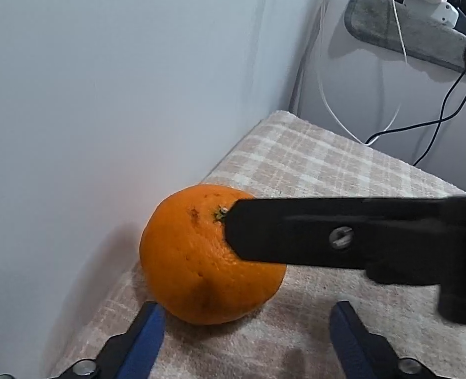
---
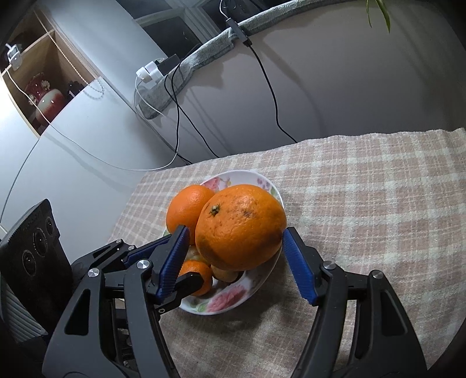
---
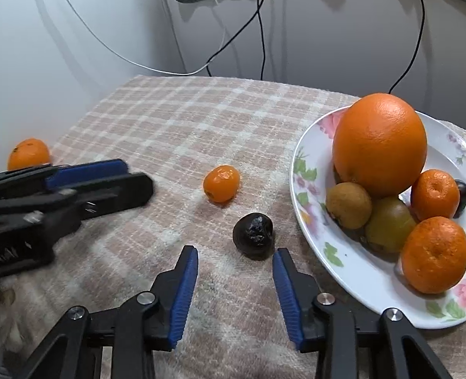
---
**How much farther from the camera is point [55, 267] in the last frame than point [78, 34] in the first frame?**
7 cm.

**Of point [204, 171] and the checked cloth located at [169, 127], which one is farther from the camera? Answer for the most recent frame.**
The checked cloth located at [169, 127].

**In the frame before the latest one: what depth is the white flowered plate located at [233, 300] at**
Approx. 13 cm.

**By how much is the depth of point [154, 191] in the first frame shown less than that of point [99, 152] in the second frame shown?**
29 cm.

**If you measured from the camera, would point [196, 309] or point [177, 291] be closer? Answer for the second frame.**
Point [177, 291].

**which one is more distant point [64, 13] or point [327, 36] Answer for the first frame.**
Point [327, 36].

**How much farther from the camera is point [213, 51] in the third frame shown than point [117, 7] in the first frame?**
37 cm.

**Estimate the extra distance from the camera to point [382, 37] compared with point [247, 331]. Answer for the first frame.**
Approx. 25 cm.

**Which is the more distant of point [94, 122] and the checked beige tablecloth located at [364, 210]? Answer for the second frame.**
Point [94, 122].

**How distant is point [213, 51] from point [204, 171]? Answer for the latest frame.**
Approx. 39 cm.

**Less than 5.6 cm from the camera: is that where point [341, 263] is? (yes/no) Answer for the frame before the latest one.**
No.

